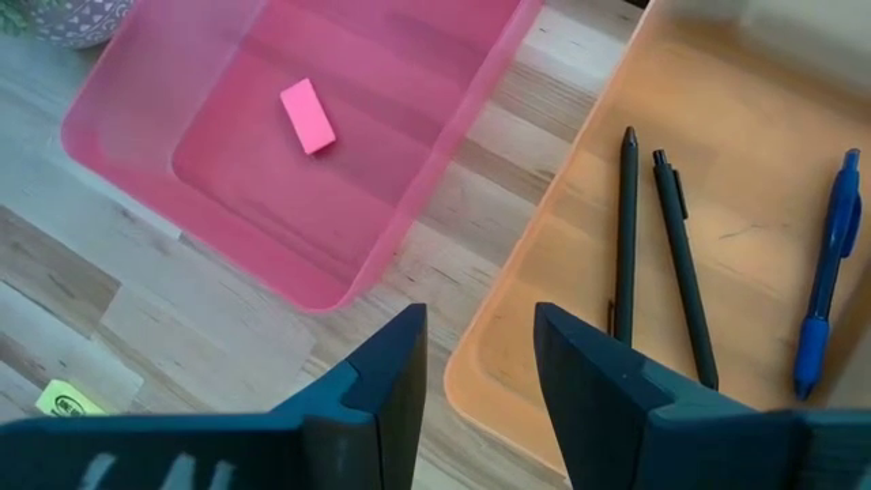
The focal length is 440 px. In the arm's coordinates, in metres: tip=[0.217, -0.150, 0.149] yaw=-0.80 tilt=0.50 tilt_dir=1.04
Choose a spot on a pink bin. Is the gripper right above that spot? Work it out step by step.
Pink bin: at (232, 177)
Where the gripper would land: (498, 309)
Error right in the image ≈ -0.177 m
Error up in the image ≈ 0.088 m
Image right, in the arm's axes = (cos(yaw), sin(yaw)) = (cos(-0.80), sin(-0.80)) = (0.697, -0.717)
Image up, in the arm's axes = (-sin(yaw), cos(yaw)) = (0.717, 0.697)
Move = error right * image right + error up * image up = -0.177 * (0.697, -0.717) + 0.088 * (0.717, 0.697) = (-0.060, 0.188) m
New position = tip + move = (0.217, -0.150) + (-0.060, 0.188) = (0.157, 0.038) m
Distance to move = sqrt((-0.060)^2 + 0.188^2) = 0.197 m
Lined up (within 0.02 m)? 0.197 >= 0.02, so no
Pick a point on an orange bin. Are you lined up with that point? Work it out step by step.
Orange bin: at (599, 272)
Where the gripper would land: (498, 309)
Error right in the image ≈ 0.060 m
Error up in the image ≈ 0.022 m
Image right, in the arm's axes = (cos(yaw), sin(yaw)) = (cos(-0.80), sin(-0.80)) = (0.697, -0.717)
Image up, in the arm's axes = (-sin(yaw), cos(yaw)) = (0.717, 0.697)
Move = error right * image right + error up * image up = 0.060 * (0.697, -0.717) + 0.022 * (0.717, 0.697) = (0.058, -0.028) m
New position = tip + move = (0.217, -0.150) + (0.058, -0.028) = (0.275, -0.178) m
Distance to move = sqrt(0.058^2 + (-0.028)^2) = 0.064 m
Lined up (within 0.02 m)? 0.064 >= 0.02, so no
